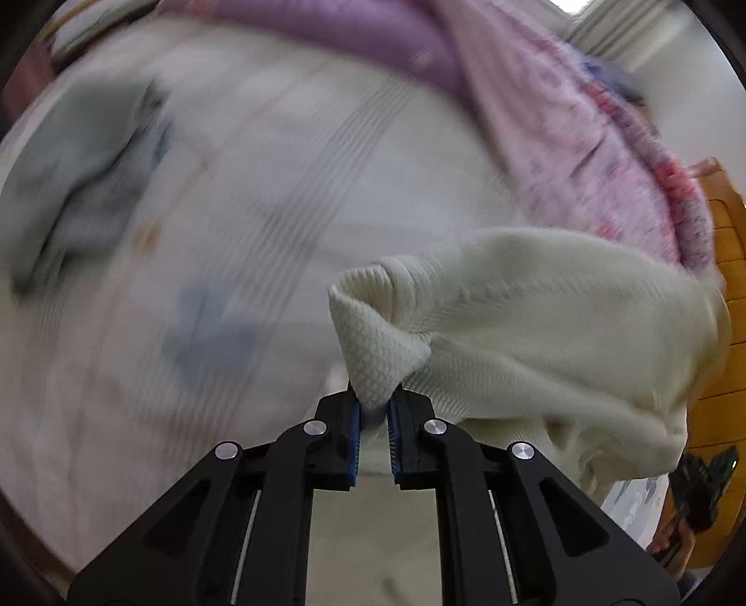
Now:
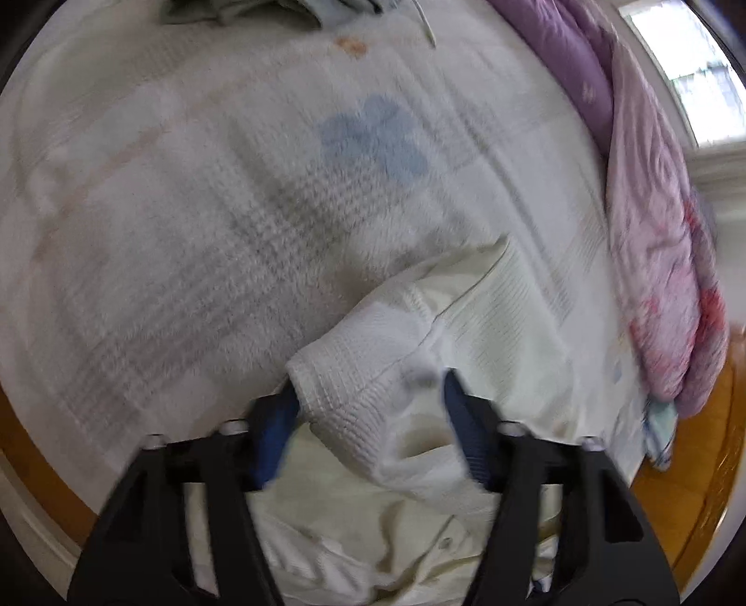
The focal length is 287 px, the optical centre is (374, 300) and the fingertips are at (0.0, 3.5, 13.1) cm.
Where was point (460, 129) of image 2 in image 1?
[274, 252]
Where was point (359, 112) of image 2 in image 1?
[177, 324]
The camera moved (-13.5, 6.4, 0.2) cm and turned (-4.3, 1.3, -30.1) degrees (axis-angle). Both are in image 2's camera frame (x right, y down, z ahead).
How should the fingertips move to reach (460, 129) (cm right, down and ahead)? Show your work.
Same point in image 1: (274, 252)
Lens distortion: too large to triangulate
Depth by eye ≈ 22.5 cm
Right of the camera ≈ 8.1 cm
Down from the camera ≈ -16.0 cm
From the fingertips = (right, down, depth) - fingertips = (8.1, -16.0, 22.5) - (0.0, 3.5, 13.1) = (8.1, -19.5, 9.4) cm
If I closed now, would that point be between the fingertips? no
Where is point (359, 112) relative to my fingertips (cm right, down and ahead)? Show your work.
Same point in image 1: (177, 324)
Lens distortion: too large to triangulate
Depth by eye ≈ 18.5 cm
Right of the camera ≈ -1.1 cm
Down from the camera ≈ -14.4 cm
From the fingertips = (right, down, depth) - fingertips = (-1.1, -14.4, 18.5) - (0.0, 3.5, 13.1) = (-1.1, -17.9, 5.4) cm
If I closed now, would that point be between the fingertips? no
